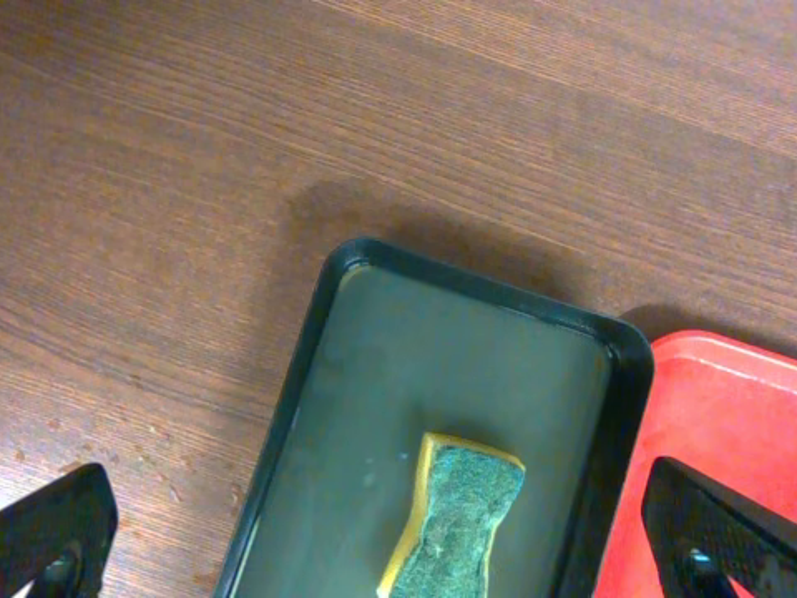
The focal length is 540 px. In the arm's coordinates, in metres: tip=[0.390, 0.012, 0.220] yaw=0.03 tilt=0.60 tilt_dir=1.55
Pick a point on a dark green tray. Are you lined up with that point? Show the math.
Dark green tray: at (439, 351)
Where the gripper would land, going straight down: (367, 412)
Offset right in the image ≈ 0.042 m
Offset up in the image ≈ 0.037 m
Image right, in the arm's axes = (cos(yaw), sin(yaw)) = (cos(0.03), sin(0.03)) = (1.000, 0.030)
Image up, in the arm's axes = (-sin(yaw), cos(yaw)) = (-0.030, 1.000)
Move = offset right × image right + offset up × image up = 0.042 × (1.000, 0.030) + 0.037 × (-0.030, 1.000) = (0.041, 0.038) m
Target = tip + move = (0.390, 0.012) + (0.041, 0.038) = (0.431, 0.050) m
Distance to move = √(0.041² + 0.038²) = 0.056 m
Lined up (within 0.02 m)? 0.056 ≥ 0.02, so no
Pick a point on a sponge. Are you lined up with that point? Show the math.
Sponge: at (469, 475)
Where the gripper would land, going straight down: (367, 412)
Offset right in the image ≈ 0.056 m
Offset up in the image ≈ -0.032 m
Image right, in the arm's axes = (cos(yaw), sin(yaw)) = (cos(0.03), sin(0.03)) = (1.000, 0.030)
Image up, in the arm's axes = (-sin(yaw), cos(yaw)) = (-0.030, 1.000)
Move = offset right × image right + offset up × image up = 0.056 × (1.000, 0.030) + (-0.032) × (-0.030, 1.000) = (0.057, -0.030) m
Target = tip + move = (0.390, 0.012) + (0.057, -0.030) = (0.447, -0.018) m
Distance to move = √(0.057² + (-0.030)²) = 0.064 m
Lined up (within 0.02 m)? 0.064 ≥ 0.02, so no
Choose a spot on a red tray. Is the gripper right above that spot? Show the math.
Red tray: at (786, 429)
Where the gripper would land, going straight down: (367, 412)
Offset right in the image ≈ 0.259 m
Offset up in the image ≈ -0.008 m
Image right, in the arm's axes = (cos(yaw), sin(yaw)) = (cos(0.03), sin(0.03)) = (1.000, 0.030)
Image up, in the arm's axes = (-sin(yaw), cos(yaw)) = (-0.030, 1.000)
Move = offset right × image right + offset up × image up = 0.259 × (1.000, 0.030) + (-0.008) × (-0.030, 1.000) = (0.259, 0.000) m
Target = tip + move = (0.390, 0.012) + (0.259, 0.000) = (0.649, 0.012) m
Distance to move = √(0.259² + 0.000²) = 0.259 m
Lined up (within 0.02 m)? 0.259 ≥ 0.02, so no
